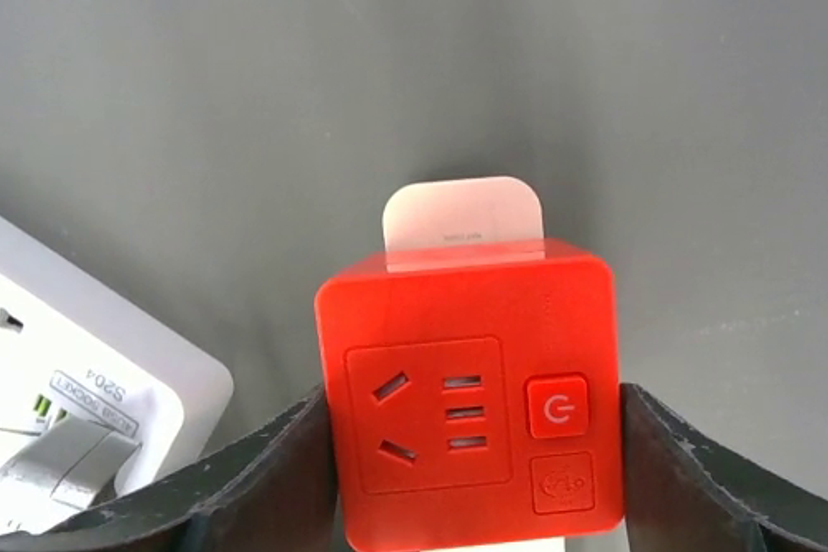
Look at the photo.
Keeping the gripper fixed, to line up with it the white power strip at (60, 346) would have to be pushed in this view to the right.
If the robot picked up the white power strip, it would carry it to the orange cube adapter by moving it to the right in the frame.
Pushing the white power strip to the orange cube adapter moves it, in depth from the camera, closer
